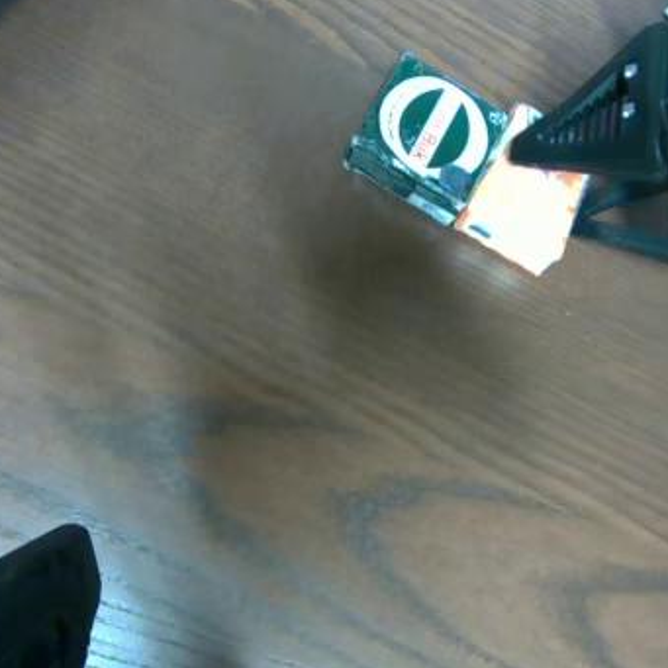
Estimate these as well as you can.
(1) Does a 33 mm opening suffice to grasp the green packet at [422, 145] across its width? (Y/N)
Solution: N
